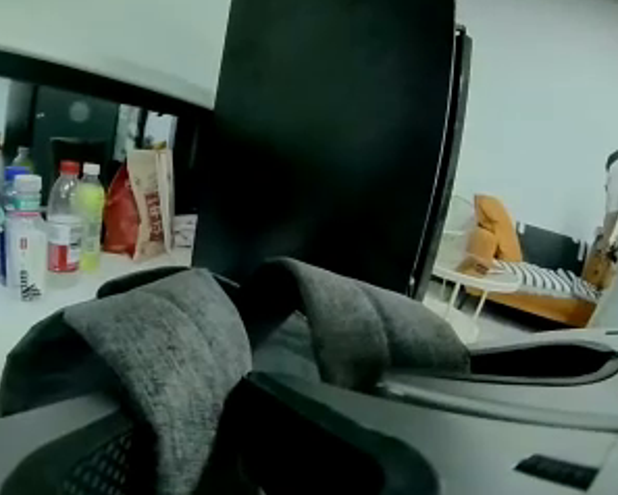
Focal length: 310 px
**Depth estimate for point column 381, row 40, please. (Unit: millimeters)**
roughly 373 mm

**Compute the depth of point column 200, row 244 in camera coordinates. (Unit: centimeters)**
roughly 51.3 cm

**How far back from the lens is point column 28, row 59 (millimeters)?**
roughly 330 mm

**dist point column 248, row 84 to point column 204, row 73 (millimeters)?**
roughly 397 mm

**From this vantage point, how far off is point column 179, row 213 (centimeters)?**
roughly 91.8 cm

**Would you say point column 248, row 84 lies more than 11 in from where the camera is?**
yep

